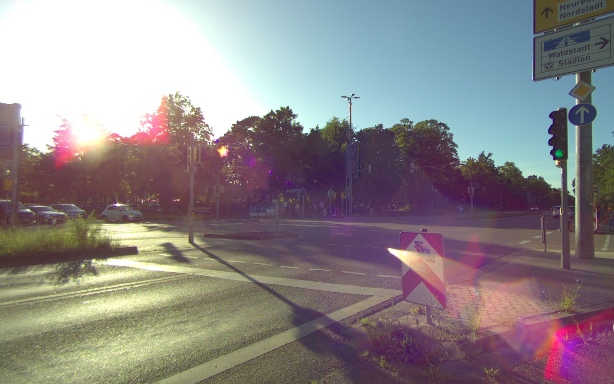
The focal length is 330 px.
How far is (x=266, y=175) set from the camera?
53.2 m

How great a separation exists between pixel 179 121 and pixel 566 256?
50149 millimetres

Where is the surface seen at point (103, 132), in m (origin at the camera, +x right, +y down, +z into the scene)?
(-43.82, -12.40, 72.02)

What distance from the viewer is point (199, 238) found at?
38.3 ft

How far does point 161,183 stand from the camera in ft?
158

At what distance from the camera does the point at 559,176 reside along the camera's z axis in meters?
7.53

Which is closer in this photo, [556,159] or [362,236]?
[556,159]

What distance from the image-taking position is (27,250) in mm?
7608

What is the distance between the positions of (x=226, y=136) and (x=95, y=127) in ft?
96.4

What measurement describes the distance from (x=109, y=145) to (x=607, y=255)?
255 feet

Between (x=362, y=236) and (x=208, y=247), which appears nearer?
(x=208, y=247)

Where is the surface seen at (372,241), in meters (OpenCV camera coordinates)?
(2.28, 1.64, 11.64)

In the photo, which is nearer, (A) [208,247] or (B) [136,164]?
(A) [208,247]

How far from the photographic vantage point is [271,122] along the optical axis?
60463 millimetres

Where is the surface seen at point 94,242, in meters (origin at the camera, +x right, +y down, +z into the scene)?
(-5.53, 1.25, 8.67)

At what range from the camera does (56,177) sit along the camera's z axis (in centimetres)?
7438

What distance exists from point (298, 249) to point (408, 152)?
6722 centimetres

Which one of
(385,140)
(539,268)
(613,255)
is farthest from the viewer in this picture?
(385,140)

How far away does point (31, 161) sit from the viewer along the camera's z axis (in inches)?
2978

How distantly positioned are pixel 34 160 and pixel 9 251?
8850 centimetres

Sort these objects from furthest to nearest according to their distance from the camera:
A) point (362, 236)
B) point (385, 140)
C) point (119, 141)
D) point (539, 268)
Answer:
point (119, 141)
point (385, 140)
point (362, 236)
point (539, 268)

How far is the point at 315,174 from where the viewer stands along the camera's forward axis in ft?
178

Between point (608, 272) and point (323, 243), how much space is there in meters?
6.92
